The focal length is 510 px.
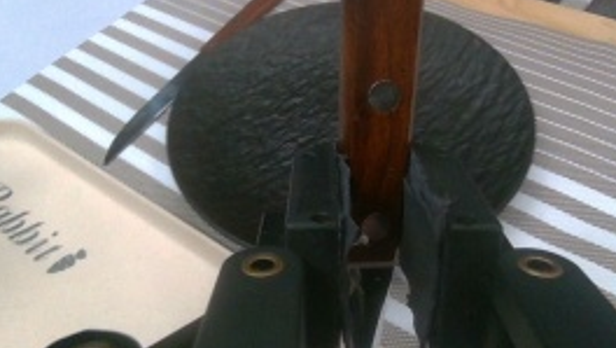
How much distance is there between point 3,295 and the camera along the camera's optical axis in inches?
10.22

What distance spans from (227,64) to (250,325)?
0.292m

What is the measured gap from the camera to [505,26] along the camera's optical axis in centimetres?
38.2

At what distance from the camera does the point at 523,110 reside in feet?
0.919

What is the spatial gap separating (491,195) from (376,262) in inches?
6.96

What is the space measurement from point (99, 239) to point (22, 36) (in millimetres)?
228

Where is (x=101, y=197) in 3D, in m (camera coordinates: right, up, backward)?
(-0.117, -0.013, -0.293)

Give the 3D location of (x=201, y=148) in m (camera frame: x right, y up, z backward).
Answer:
(-0.060, 0.015, -0.291)

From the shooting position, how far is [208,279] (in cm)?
25.4

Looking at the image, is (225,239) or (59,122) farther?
(59,122)

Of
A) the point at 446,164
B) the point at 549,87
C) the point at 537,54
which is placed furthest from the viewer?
the point at 537,54

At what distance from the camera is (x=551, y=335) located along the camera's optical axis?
57mm

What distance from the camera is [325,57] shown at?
0.341 m

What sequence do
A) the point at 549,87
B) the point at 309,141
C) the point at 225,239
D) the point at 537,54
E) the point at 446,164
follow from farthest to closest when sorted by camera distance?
the point at 537,54 > the point at 549,87 > the point at 309,141 > the point at 225,239 > the point at 446,164

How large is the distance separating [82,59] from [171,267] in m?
0.206

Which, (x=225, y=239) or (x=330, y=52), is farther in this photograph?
(x=330, y=52)

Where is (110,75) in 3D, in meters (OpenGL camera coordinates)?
(-0.141, 0.070, -0.365)

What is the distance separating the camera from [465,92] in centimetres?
30.4

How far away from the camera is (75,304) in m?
0.253

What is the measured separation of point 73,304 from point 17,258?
4.8 centimetres

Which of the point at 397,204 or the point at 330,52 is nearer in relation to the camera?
the point at 397,204

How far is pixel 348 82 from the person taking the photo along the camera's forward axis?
0.264 feet
